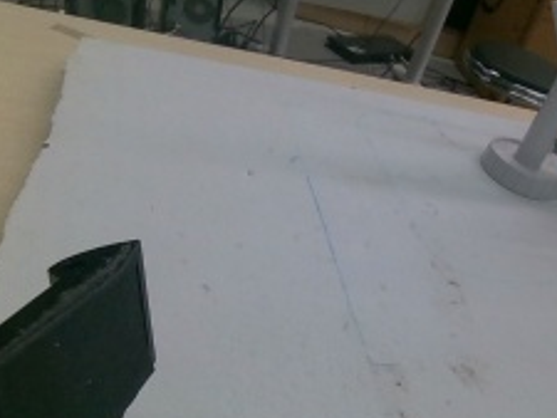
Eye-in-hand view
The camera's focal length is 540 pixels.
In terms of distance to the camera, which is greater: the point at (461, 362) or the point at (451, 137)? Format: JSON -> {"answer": "point at (451, 137)"}
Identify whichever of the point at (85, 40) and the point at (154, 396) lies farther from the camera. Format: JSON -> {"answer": "point at (85, 40)"}
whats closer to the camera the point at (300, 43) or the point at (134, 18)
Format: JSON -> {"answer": "point at (134, 18)"}
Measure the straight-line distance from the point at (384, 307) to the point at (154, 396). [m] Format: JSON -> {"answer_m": 0.105}
